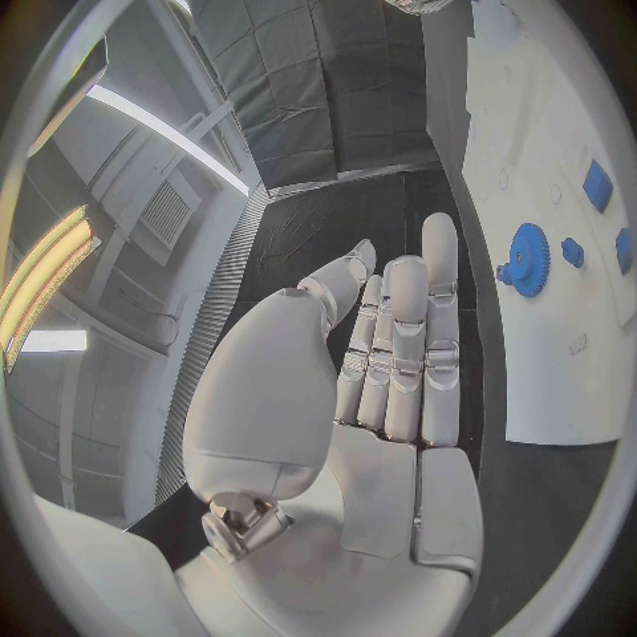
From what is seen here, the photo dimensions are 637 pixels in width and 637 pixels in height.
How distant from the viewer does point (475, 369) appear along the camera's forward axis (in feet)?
1.674

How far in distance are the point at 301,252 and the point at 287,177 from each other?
23.26 inches

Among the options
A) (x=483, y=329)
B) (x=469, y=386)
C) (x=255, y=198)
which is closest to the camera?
(x=483, y=329)

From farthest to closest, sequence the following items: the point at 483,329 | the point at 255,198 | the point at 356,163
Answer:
the point at 255,198 > the point at 356,163 > the point at 483,329

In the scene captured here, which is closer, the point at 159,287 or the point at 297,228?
the point at 297,228

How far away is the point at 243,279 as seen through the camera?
113.0 centimetres

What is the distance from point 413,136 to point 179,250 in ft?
7.089

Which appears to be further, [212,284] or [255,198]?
[255,198]

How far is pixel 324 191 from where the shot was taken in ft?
3.750

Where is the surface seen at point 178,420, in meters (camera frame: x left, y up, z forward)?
(0.975, -0.544, 0.928)

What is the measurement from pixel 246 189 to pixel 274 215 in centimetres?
67.1

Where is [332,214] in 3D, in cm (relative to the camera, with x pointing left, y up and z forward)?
(-6.3, 51.1, 101.7)

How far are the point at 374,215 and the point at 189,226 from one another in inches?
74.29

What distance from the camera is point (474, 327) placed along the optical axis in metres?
0.560

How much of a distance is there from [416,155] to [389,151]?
17.1 centimetres

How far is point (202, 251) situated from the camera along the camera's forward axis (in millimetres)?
1554

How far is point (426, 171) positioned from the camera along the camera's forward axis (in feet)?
2.828

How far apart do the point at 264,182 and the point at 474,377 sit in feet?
5.246

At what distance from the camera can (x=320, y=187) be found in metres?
1.184

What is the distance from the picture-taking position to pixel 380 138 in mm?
846

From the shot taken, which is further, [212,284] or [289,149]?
[212,284]

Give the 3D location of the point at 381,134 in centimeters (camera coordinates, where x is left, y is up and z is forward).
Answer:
(-35.2, 87.9, 82.3)

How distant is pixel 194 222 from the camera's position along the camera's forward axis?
5.253 feet
